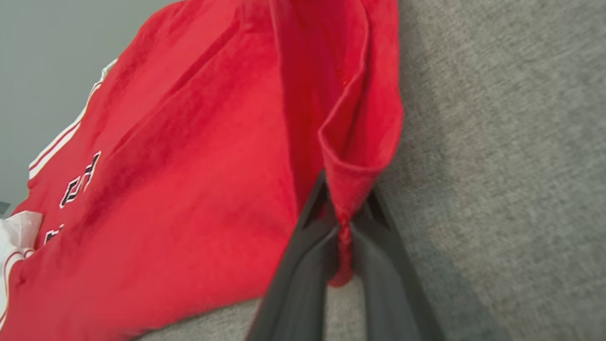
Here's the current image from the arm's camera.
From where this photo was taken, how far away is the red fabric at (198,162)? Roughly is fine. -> approx. 16 cm
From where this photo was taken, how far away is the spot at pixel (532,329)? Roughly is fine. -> approx. 7 cm
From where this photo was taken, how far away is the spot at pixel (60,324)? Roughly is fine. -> approx. 19 cm
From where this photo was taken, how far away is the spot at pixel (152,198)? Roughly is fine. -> approx. 17 cm
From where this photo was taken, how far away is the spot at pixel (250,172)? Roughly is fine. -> approx. 13 cm
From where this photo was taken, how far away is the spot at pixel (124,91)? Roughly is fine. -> approx. 26 cm
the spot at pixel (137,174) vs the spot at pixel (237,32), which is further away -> the spot at pixel (137,174)
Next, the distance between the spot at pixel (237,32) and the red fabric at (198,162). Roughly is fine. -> approx. 6 cm
